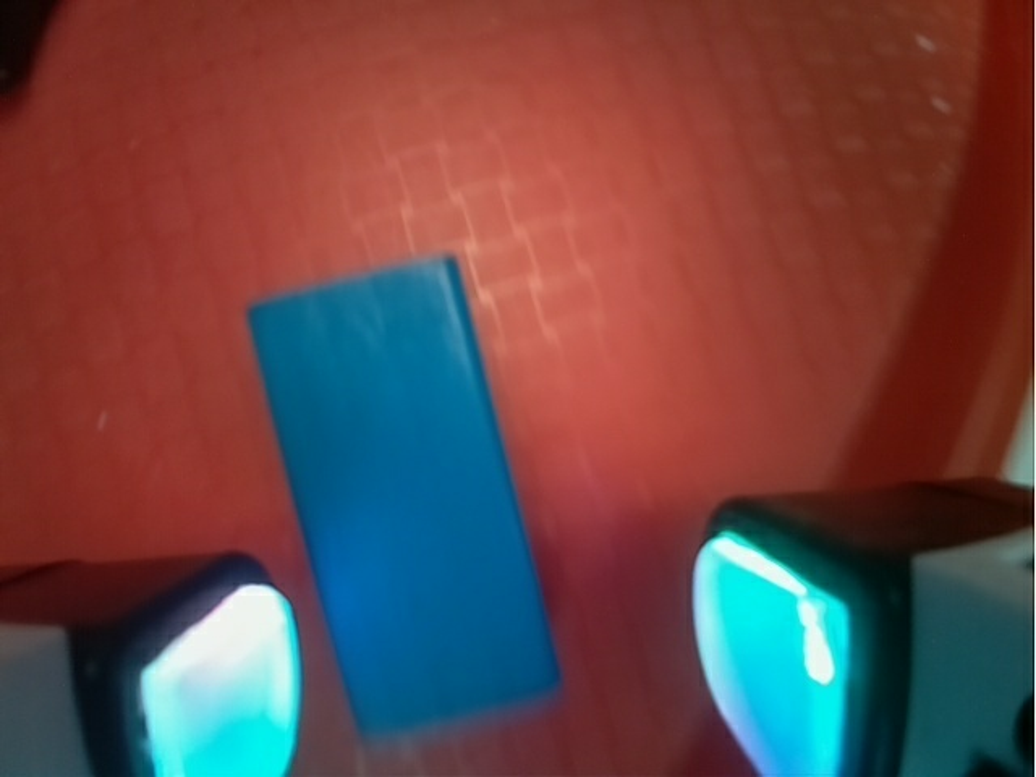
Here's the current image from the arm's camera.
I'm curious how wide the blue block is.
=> Approx. 27 mm
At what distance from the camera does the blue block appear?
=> Approx. 68 mm
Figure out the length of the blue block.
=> Approx. 59 mm
